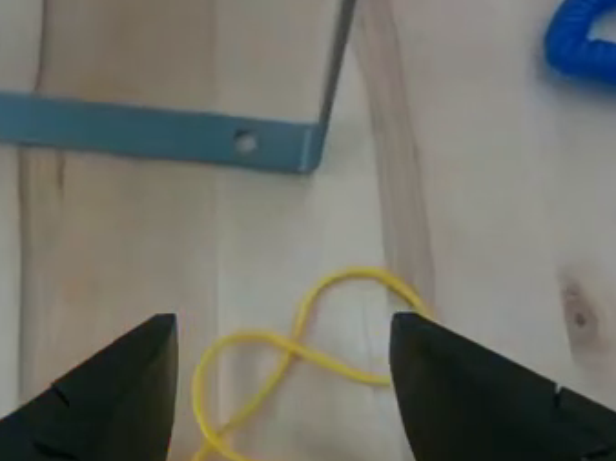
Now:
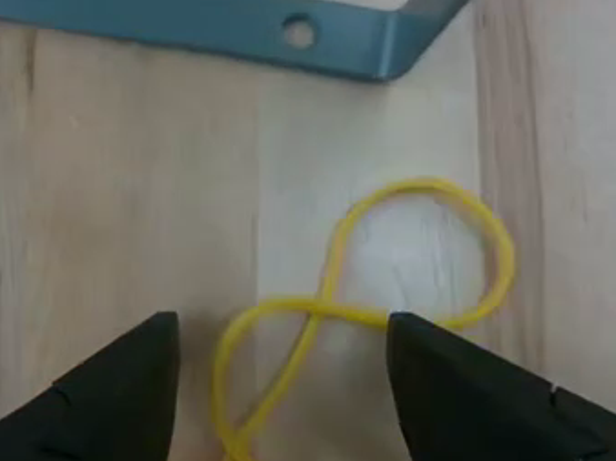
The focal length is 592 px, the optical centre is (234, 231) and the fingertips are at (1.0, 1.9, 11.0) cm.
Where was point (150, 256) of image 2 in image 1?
[142, 305]
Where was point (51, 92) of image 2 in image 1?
[75, 194]
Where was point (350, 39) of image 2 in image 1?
[281, 145]
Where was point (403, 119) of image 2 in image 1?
[324, 198]
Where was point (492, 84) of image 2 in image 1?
[388, 170]
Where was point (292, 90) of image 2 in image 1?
[241, 183]
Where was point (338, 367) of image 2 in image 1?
[293, 388]
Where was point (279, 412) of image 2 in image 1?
[252, 422]
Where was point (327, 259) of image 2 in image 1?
[274, 304]
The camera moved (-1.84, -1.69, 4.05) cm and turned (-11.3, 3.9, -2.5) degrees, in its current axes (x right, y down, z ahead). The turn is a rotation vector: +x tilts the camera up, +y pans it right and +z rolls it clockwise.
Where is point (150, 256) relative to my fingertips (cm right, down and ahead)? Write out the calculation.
Same point in image 1: (142, 305)
Lens distortion: small
With the camera's turn undone = (142, 305) rotated by (11.3, -3.9, 2.5) degrees = (100, 183)
Disparity in y = 183 - 256 = -73 px
Pixels from centre = 183 - 231 = -48 px
Depth = (focal length * move down - pixels from centre * move ahead) / disparity = (592 * (-1.69) - (-48) * 4.05) / (-73) = (-1000.48 - (-194.4)) / (-73) = -806.08 / (-73) = 11.0 cm
Right of the camera = (x - centre x) * depth / focal length = (150 - 234) * 11.0 / 592 = -1.6 cm
Down from the camera = (y - centre y) * depth / focal length = (256 - 231) * 11.0 / 592 = 0.5 cm
Offset = (right, down, depth) - fingertips = (-1.6, 0.5, 11.0) - (1.0, 1.9, 11.0) = (-2.6, -1.4, 0.0) cm
Is that point where the fingertips would close? maybe
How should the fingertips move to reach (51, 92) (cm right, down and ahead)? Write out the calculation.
Same point in image 1: (75, 194)
Lens distortion: small
With the camera's turn undone = (75, 194) rotated by (11.3, -3.9, 2.5) degrees = (29, 63)
Disparity in y = 63 - 92 = -29 px
Pixels from centre = 63 - 231 = -168 px
Depth = (focal length * move down - pixels from centre * move ahead) / disparity = (592 * (-1.69) - (-168) * 4.05) / (-29) = (-1000.48 - (-680.4)) / (-29) = -320.08 / (-29) = 11.0 cm
Right of the camera = (x - centre x) * depth / focal length = (51 - 234) * 11.0 / 592 = -3.4 cm
Down from the camera = (y - centre y) * depth / focal length = (92 - 231) * 11.0 / 592 = -2.6 cm
Offset = (right, down, depth) - fingertips = (-3.4, -2.6, 11.0) - (1.0, 1.9, 11.0) = (-4.4, -4.5, 0.0) cm
Is that point where the fingertips would close? no
